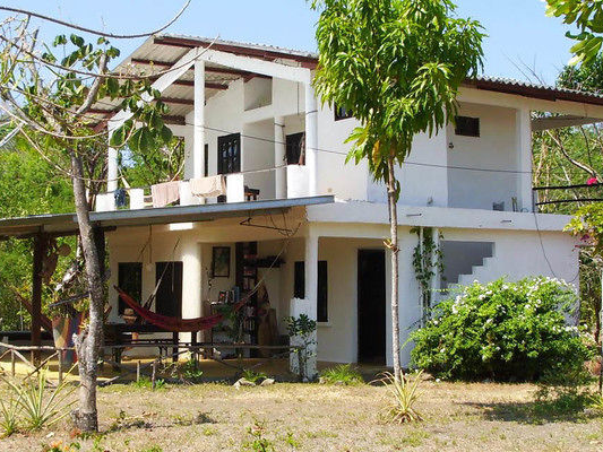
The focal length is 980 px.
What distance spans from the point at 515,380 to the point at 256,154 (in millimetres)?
6483

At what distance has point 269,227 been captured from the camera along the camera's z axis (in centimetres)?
1475

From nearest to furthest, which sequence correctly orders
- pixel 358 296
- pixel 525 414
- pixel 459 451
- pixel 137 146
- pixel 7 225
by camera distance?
pixel 137 146
pixel 459 451
pixel 525 414
pixel 7 225
pixel 358 296

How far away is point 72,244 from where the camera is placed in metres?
25.1

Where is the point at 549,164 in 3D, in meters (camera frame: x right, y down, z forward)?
(7.12, -1.77, 28.30)

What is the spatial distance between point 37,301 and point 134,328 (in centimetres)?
151

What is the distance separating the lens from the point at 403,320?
51.2 ft

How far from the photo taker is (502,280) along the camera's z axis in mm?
14681

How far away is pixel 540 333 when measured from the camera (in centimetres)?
1399

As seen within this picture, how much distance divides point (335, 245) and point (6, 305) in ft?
36.2

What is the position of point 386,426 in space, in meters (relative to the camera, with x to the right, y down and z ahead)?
(0.87, 2.05, 10.02)

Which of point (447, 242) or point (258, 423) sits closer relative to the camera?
point (258, 423)

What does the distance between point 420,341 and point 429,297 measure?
4.60 ft

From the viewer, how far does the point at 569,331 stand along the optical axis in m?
14.0

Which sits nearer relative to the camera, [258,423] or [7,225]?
[258,423]

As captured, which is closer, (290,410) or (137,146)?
(137,146)

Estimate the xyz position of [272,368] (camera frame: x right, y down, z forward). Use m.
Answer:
(-0.46, 2.25, 15.33)

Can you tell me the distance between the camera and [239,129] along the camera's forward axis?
17961 mm

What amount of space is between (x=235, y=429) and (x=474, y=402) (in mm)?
3590

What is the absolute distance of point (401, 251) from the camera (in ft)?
50.8

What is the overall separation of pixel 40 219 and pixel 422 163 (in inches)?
249

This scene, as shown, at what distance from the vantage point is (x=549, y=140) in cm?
2812

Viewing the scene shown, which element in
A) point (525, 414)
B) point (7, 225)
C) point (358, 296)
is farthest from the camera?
point (358, 296)
